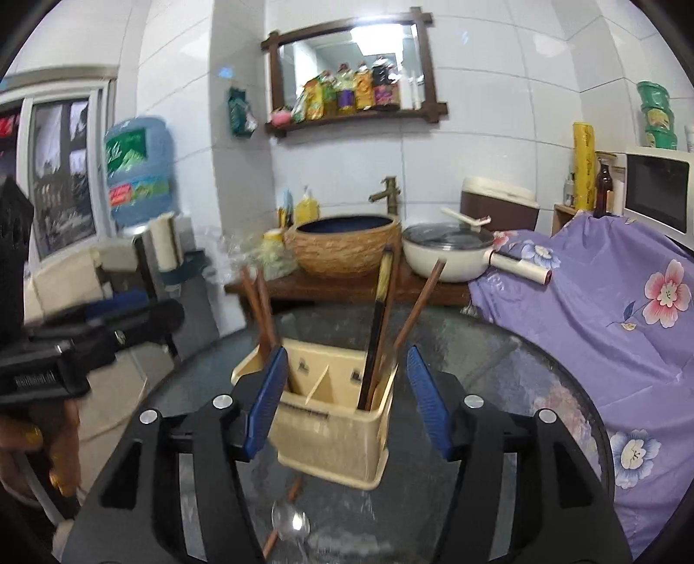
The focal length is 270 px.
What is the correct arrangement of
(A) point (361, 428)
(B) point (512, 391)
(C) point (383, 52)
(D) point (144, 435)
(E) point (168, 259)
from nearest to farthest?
(D) point (144, 435) < (A) point (361, 428) < (B) point (512, 391) < (E) point (168, 259) < (C) point (383, 52)

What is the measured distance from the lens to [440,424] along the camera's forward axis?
0.073 metres

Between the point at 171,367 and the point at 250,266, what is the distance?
50.4 cm

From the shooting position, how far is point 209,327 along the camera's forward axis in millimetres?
1009

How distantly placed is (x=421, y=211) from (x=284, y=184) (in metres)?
0.630

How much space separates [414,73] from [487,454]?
1203mm

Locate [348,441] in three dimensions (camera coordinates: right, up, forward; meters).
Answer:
(0.001, -0.139, 0.199)

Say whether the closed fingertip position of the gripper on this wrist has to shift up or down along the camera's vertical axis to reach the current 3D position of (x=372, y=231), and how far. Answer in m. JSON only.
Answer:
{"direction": "up", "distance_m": 0.172}

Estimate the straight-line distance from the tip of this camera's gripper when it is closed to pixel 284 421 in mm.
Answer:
143

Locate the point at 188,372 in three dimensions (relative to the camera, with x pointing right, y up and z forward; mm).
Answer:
(-320, -189, 449)

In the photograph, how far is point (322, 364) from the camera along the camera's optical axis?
0.865ft

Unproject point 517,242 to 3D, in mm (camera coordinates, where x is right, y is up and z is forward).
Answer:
(497, 109, 659)

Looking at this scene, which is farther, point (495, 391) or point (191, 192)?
point (191, 192)

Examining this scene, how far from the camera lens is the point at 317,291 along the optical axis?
777mm

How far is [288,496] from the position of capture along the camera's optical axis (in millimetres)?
230

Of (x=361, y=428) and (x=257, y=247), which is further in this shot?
(x=257, y=247)

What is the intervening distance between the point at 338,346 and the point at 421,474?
1.016 feet

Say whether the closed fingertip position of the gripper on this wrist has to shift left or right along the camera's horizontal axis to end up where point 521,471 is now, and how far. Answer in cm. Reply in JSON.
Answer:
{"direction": "right", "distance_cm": 5.4}

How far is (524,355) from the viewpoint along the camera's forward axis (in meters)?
0.409

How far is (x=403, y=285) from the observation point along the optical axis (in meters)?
0.744

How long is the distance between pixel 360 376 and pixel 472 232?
644 mm

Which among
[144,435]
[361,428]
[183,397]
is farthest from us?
[183,397]

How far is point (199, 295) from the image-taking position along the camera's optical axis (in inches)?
37.39

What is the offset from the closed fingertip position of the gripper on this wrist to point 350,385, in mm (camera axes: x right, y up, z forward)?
(3, -72, 129)

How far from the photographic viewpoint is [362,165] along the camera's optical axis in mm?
1049

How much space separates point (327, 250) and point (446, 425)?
0.707 m

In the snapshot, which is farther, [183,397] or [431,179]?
[431,179]
